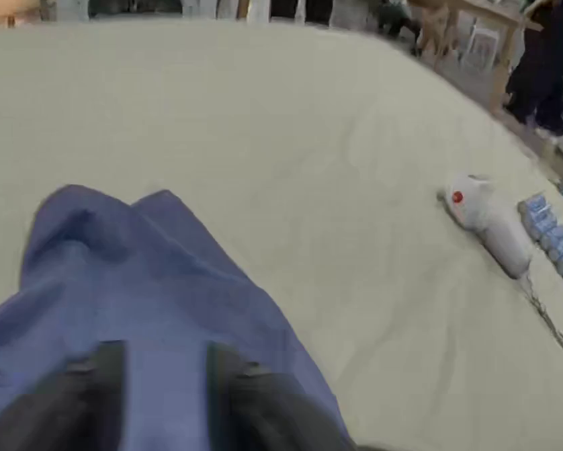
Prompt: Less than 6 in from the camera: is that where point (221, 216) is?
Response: No

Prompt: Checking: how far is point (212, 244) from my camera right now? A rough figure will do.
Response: 28 cm

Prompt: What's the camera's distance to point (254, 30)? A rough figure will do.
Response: 78 cm

